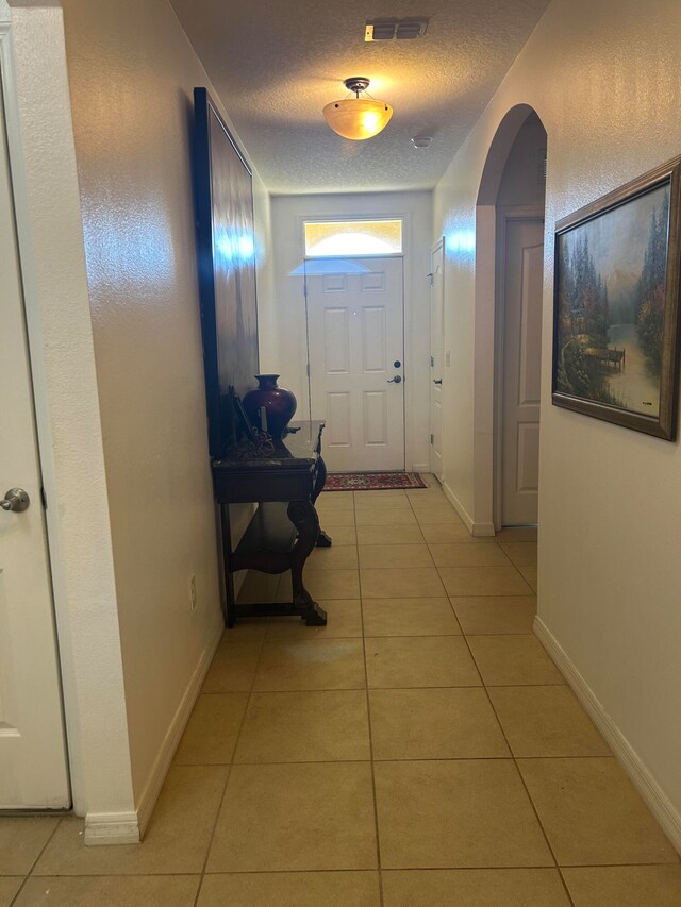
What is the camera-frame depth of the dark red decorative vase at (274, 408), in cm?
323.8
